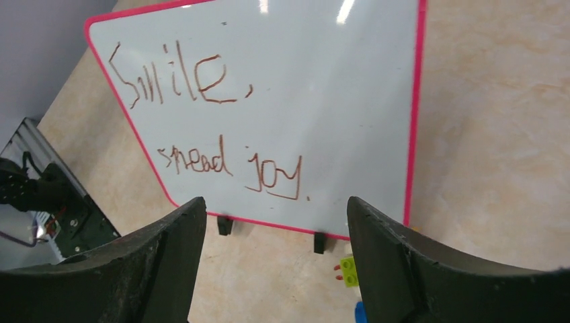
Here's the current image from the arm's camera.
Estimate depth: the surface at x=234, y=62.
27.6cm
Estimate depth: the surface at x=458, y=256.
8.0cm
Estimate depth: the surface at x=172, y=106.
34.0cm
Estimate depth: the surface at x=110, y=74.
34.9cm
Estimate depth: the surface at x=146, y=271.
8.1cm
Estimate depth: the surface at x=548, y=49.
34.0cm
